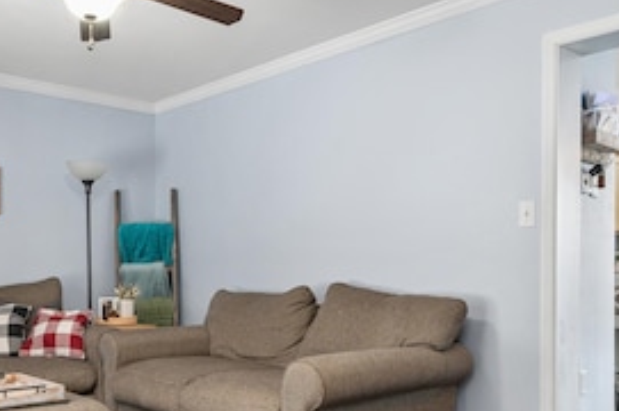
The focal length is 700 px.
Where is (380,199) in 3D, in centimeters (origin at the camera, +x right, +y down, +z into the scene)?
(38, -2, 395)

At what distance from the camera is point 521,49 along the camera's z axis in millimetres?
3405

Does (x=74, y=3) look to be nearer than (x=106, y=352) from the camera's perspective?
Yes

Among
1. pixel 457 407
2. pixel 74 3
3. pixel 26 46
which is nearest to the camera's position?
pixel 74 3

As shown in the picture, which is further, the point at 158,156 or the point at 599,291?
the point at 158,156

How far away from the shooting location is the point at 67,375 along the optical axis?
3.68 meters

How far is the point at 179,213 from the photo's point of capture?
5356mm

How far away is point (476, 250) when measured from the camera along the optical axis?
3501mm

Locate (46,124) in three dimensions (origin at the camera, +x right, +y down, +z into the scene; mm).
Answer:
(-1886, -570, 4944)

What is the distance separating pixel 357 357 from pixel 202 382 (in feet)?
2.49

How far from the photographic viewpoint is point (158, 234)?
5.17m

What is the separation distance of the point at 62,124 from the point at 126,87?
1.75 feet

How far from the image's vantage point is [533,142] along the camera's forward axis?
333 centimetres

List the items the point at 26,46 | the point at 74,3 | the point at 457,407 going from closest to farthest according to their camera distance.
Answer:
the point at 74,3, the point at 457,407, the point at 26,46

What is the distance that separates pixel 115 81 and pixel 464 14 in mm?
2478

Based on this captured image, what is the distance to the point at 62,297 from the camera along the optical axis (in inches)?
191

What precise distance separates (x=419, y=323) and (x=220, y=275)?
6.90 feet

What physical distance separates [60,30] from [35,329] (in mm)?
1736

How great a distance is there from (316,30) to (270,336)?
1.72 m

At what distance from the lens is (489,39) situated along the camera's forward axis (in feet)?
11.6

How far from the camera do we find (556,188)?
3225mm

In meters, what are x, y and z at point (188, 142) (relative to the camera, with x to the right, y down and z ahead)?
(-0.93, -0.46, 5.32)

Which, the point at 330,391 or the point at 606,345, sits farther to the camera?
the point at 606,345
